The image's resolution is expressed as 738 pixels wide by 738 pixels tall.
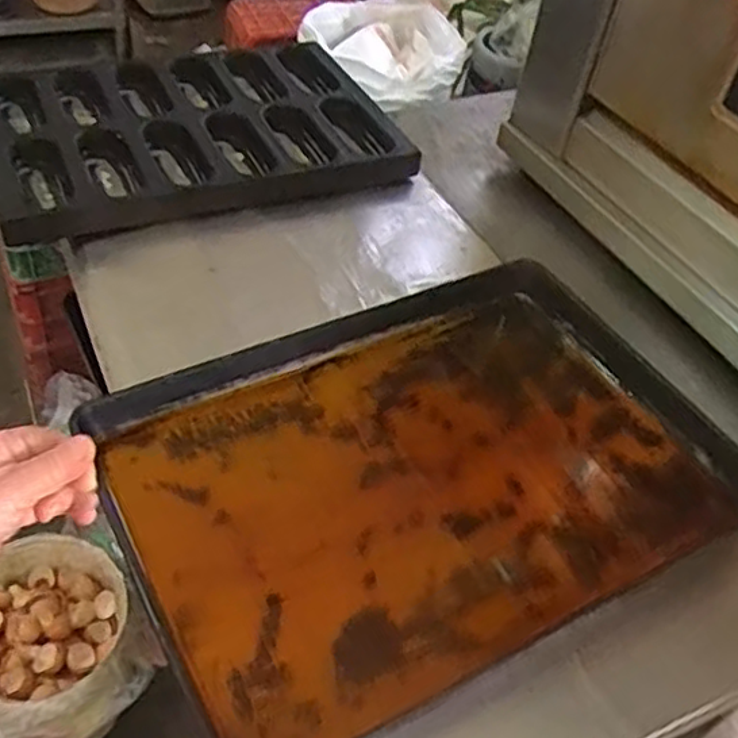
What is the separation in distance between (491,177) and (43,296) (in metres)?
0.87

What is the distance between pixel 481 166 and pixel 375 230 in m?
0.34

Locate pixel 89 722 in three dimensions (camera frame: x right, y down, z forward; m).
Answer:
(-0.409, 0.517, 1.184)

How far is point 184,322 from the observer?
1004 millimetres

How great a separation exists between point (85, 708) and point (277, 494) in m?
0.60

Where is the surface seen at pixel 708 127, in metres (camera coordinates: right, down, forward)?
(0.435, -0.311, 1.057)

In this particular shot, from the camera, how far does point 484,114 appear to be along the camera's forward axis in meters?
1.52

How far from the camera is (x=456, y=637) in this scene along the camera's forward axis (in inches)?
28.83

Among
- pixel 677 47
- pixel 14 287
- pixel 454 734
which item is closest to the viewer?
pixel 454 734

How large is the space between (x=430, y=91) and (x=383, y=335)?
0.85 metres

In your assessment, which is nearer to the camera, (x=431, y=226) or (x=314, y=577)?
(x=314, y=577)

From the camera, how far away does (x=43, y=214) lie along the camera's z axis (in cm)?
101.5

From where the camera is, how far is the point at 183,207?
1080 millimetres

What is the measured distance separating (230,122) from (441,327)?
520 millimetres

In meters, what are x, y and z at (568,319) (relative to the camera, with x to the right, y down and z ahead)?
(0.249, -0.063, 1.033)

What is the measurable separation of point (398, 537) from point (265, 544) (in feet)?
0.42

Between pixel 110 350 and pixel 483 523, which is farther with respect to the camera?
pixel 110 350

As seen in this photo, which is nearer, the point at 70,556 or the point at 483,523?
the point at 483,523

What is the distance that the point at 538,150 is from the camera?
1.29 meters

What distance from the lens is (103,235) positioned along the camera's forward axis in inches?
41.53

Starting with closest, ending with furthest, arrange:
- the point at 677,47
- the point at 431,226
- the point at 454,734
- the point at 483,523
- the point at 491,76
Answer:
1. the point at 454,734
2. the point at 483,523
3. the point at 677,47
4. the point at 431,226
5. the point at 491,76

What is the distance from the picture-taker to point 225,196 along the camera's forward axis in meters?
1.09

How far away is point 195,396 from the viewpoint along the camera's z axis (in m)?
0.85
